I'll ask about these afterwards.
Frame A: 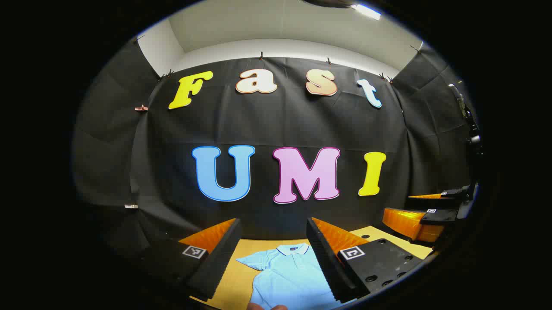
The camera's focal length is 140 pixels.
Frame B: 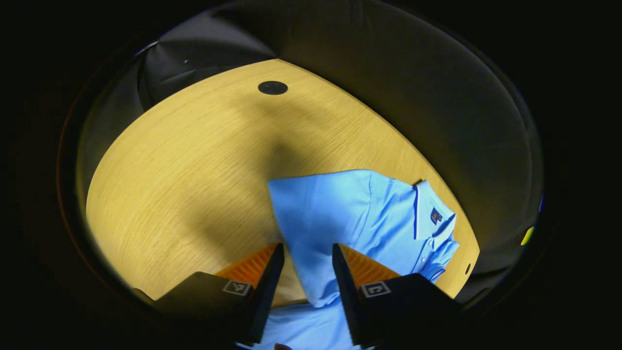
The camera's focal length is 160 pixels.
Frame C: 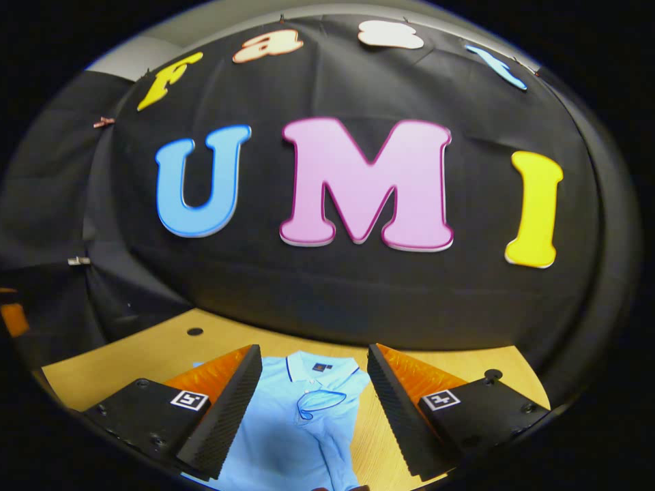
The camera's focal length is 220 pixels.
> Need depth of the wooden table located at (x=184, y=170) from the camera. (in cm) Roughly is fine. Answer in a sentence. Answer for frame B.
It's 13 cm away.
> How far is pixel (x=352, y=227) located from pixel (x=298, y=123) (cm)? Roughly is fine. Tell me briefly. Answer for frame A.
Just about 75 cm.
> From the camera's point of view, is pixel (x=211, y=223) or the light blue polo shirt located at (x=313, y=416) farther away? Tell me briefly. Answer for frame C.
Pixel (x=211, y=223), I'd say.
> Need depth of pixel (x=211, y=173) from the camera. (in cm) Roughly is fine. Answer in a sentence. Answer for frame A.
The camera is 60 cm from pixel (x=211, y=173).
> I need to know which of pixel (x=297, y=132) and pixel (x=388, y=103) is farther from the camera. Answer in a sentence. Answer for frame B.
It's pixel (x=388, y=103).
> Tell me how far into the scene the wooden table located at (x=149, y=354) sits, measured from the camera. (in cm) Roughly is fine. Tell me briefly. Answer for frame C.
Depth: 36 cm.
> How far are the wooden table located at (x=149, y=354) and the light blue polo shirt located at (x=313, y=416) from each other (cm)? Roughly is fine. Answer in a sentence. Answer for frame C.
The distance is about 45 cm.
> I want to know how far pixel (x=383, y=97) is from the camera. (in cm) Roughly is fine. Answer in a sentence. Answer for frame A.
It's roughly 58 cm from the lens.
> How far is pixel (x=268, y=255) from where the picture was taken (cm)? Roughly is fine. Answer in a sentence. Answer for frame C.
Its depth is about 47 cm.
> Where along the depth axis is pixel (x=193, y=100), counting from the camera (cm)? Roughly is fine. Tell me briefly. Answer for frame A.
62 cm or so.
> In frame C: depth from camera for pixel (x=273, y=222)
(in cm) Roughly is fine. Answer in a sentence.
I'd say 44 cm.
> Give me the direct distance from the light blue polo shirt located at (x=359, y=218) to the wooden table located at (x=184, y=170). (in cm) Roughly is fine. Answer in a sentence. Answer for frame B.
I'd say 21 cm.
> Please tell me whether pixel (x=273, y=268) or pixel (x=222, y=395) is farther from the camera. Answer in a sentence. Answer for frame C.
That's pixel (x=273, y=268).
